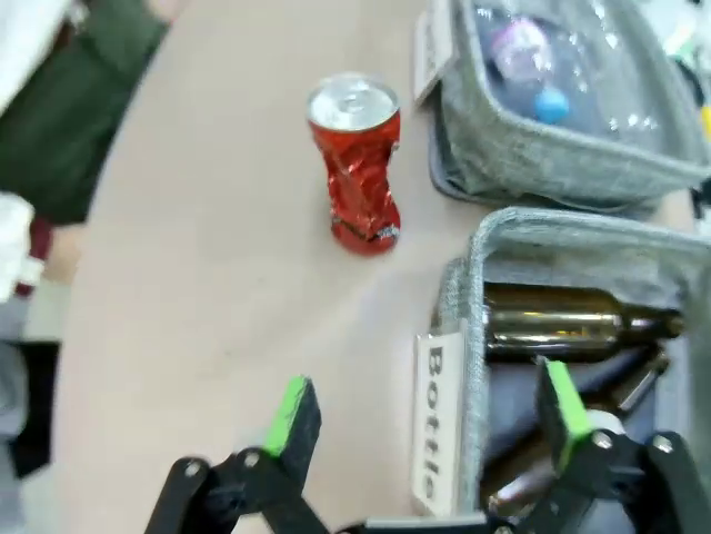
Find the difference in distance from the camera, pixel 401,197 versus pixel 566,134.

10.7 centimeters

Does pixel 636,178 lie farther from the camera than pixel 419,218? Answer yes or no.

no

camera to pixel 159,273 distance pls

30.3 centimeters

What's the distance from my viewpoint to pixel 617,494?

7.9 centimeters

